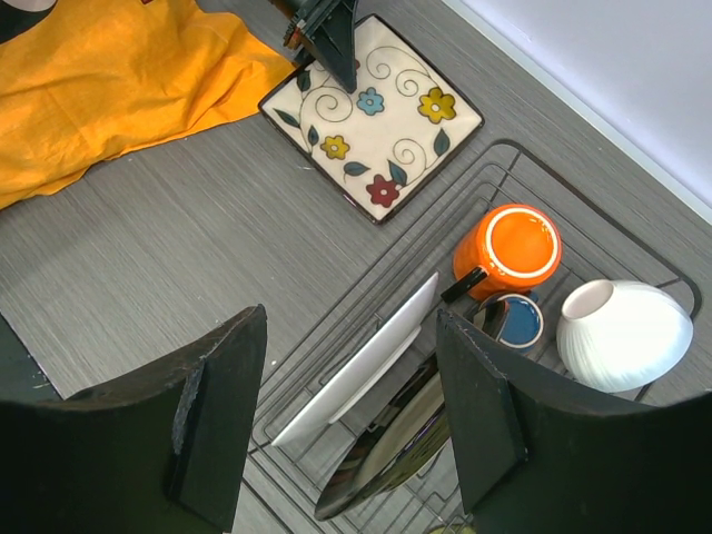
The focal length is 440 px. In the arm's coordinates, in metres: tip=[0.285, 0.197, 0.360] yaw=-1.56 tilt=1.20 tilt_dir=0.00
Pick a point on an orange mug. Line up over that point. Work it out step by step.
Orange mug: at (510, 253)
Where the gripper would land: (343, 364)
Gap right in the picture ≈ 0.155 m
Gap up in the picture ≈ 0.113 m
Picture right, in the arm's axes = (cos(yaw), sin(yaw)) = (cos(-1.56), sin(-1.56)) = (0.011, -1.000)
Picture up, in the arm's axes = (-sin(yaw), cos(yaw)) = (1.000, 0.011)
Move = gap right × picture right + gap up × picture up = 0.155 × (0.011, -1.000) + 0.113 × (1.000, 0.011) = (0.115, -0.154) m
New position = tip + move = (0.285, 0.197) + (0.115, -0.154) = (0.400, 0.043) m
Distance to move = √(0.115² + (-0.154)²) = 0.192 m
Lined up before the move (within 0.02 m)? 0.192 ≥ 0.02, so no
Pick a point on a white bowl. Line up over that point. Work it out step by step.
White bowl: at (624, 333)
Where the gripper would land: (343, 364)
Gap right in the picture ≈ 0.246 m
Gap up in the picture ≈ 0.037 m
Picture right, in the arm's axes = (cos(yaw), sin(yaw)) = (cos(-1.56), sin(-1.56)) = (0.011, -1.000)
Picture up, in the arm's axes = (-sin(yaw), cos(yaw)) = (1.000, 0.011)
Move = gap right × picture right + gap up × picture up = 0.246 × (0.011, -1.000) + 0.037 × (1.000, 0.011) = (0.040, -0.246) m
New position = tip + move = (0.285, 0.197) + (0.040, -0.246) = (0.325, -0.049) m
Distance to move = √(0.040² + (-0.246)²) = 0.249 m
Lined up before the move (within 0.02 m)? 0.249 ≥ 0.02, so no
